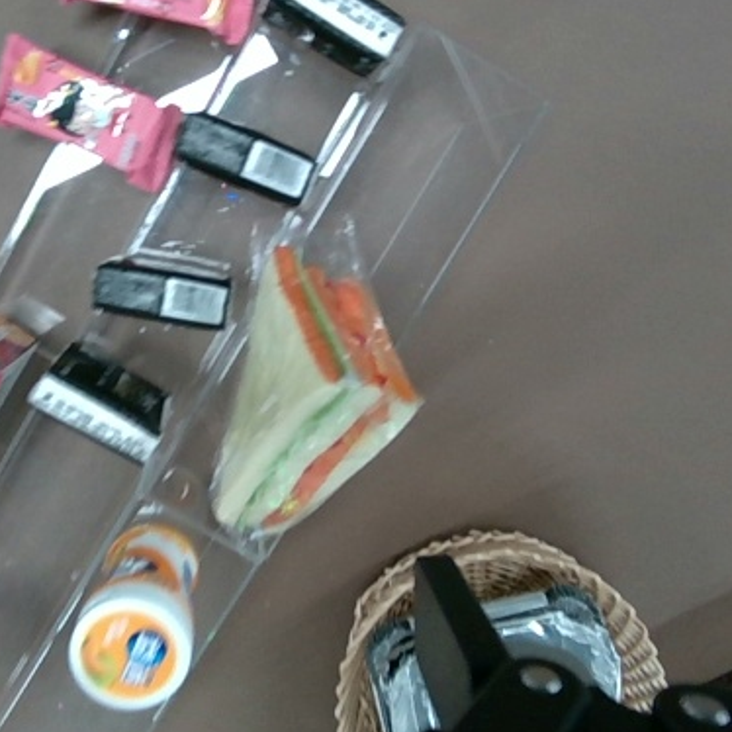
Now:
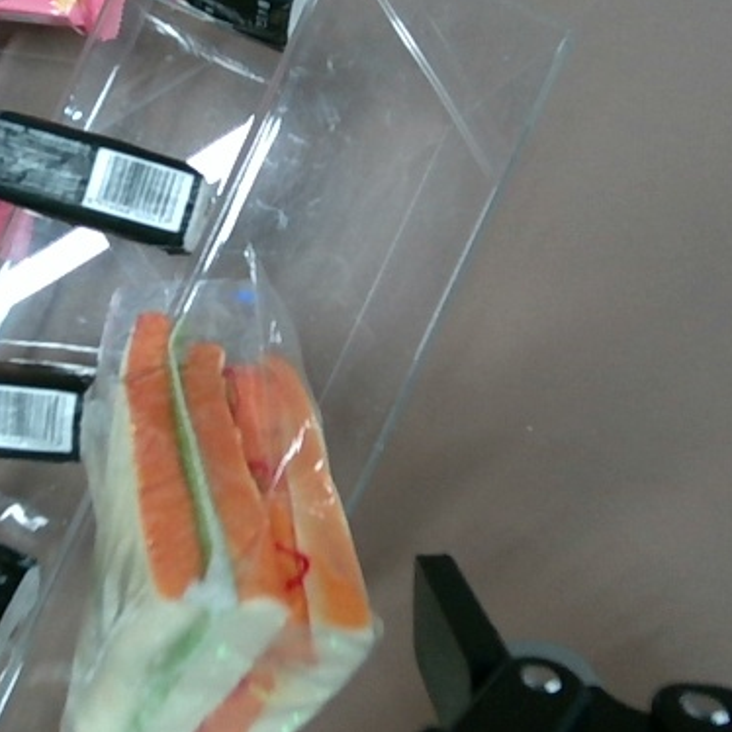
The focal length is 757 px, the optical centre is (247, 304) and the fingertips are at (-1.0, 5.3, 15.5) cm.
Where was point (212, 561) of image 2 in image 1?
[347, 370]
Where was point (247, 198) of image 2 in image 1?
[341, 180]
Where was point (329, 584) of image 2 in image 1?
[396, 385]
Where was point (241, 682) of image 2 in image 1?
[344, 434]
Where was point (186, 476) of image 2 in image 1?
[325, 336]
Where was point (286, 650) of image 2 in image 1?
[373, 415]
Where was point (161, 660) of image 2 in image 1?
[314, 415]
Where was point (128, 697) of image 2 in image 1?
[286, 438]
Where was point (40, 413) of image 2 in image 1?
[204, 300]
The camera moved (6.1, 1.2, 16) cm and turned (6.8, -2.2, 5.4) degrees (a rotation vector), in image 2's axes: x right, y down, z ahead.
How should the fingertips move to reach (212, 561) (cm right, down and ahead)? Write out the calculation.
In image 1: (347, 370)
Lens distortion: small
With the camera's turn undone = (347, 370) rotated by (-6.8, 2.2, -5.4) degrees = (389, 451)
Disparity in x = 389 - 212 = 177 px
Pixels from centre = 389 - 247 = 142 px
Depth = (focal length * move right - pixels from centre * move ahead) / disparity = (757 * 6.1 - 142 * 16) / 177 = (4617.7 - 2272) / 177 = 2345.7 / 177 = 13.3 cm
Right of the camera = (x - centre x) * depth / focal length = (212 - 247) * 13.3 / 757 = -0.6 cm
Down from the camera = (y - centre y) * depth / focal length = (561 - 304) * 13.3 / 757 = 4.5 cm
Offset = (right, down, depth) - fingertips = (-0.6, 4.5, 13.3) - (-1.0, 5.3, 15.5) = (0.4, -0.8, -2.2) cm
Would the fingertips close on that exact spot? maybe
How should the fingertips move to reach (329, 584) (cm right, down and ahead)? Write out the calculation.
In image 1: (396, 385)
Lens distortion: small
With the camera's turn undone = (396, 385) rotated by (-6.8, 2.2, -5.4) degrees = (441, 462)
Disparity in y = 462 - 584 = -122 px
Pixels from centre = 462 - 304 = 158 px
Depth = (focal length * move down - pixels from centre * move ahead) / disparity = (757 * 1.2 - 158 * 16) / (-122) = (908.4 - 2528) / (-122) = -1619.6 / (-122) = 13.3 cm
Right of the camera = (x - centre x) * depth / focal length = (329 - 247) * 13.3 / 757 = 1.4 cm
Down from the camera = (y - centre y) * depth / focal length = (584 - 304) * 13.3 / 757 = 4.9 cm
Offset = (right, down, depth) - fingertips = (1.4, 4.9, 13.3) - (-1.0, 5.3, 15.5) = (2.4, -0.4, -2.2) cm
Would the fingertips close on that exact spot? maybe
